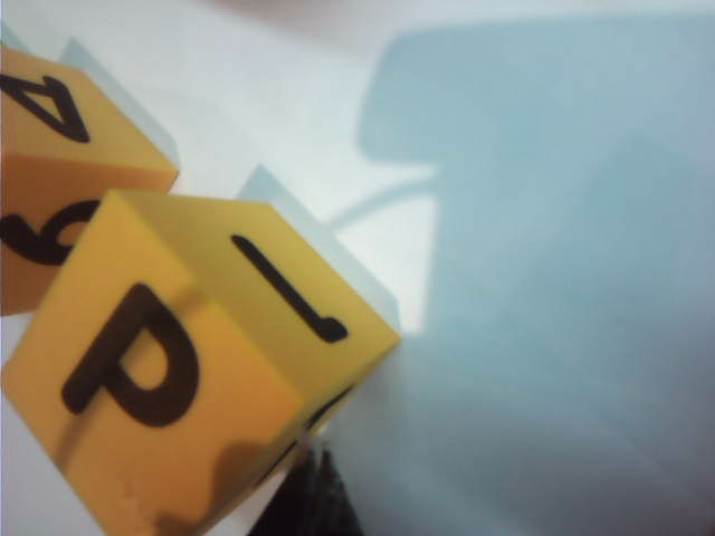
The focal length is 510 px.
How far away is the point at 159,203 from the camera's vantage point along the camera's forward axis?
93 millimetres

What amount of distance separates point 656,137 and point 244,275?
0.277 ft

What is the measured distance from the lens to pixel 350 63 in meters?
0.123

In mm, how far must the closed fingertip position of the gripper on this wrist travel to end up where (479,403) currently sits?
41

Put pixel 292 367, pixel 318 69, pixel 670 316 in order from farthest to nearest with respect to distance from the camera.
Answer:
pixel 318 69
pixel 670 316
pixel 292 367

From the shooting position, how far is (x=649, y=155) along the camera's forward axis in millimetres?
101

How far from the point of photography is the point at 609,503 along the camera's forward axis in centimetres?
10.8

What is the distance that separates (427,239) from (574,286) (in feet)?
0.110

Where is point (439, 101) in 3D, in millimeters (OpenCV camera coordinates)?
(17, -38, 116)

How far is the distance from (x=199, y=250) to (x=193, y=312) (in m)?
0.013

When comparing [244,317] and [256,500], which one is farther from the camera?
[256,500]

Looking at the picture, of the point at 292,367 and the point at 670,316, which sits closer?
the point at 292,367

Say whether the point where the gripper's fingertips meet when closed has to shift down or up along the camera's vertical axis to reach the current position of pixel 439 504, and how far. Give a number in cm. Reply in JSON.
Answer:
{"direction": "down", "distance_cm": 1.9}

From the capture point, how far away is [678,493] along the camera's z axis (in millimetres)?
102

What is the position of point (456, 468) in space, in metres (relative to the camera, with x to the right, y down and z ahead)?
(0.022, 0.047, 0.119)

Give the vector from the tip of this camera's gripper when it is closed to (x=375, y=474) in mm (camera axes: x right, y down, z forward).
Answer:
(12, 15, 31)

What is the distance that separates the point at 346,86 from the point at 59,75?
0.267 feet

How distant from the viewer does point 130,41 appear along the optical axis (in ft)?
0.485

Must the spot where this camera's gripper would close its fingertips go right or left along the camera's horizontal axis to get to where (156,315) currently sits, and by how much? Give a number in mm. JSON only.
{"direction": "left", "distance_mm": 26}

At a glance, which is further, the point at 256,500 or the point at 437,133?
the point at 256,500

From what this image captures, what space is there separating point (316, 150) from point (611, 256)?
7.2cm

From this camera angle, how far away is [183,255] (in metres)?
0.085

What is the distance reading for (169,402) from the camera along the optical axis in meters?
0.085

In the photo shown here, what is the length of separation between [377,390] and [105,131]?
96mm

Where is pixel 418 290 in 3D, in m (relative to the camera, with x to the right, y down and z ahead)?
(0.013, 0.006, 0.120)

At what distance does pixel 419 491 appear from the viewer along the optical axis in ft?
0.404

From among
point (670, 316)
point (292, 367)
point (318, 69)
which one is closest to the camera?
point (292, 367)
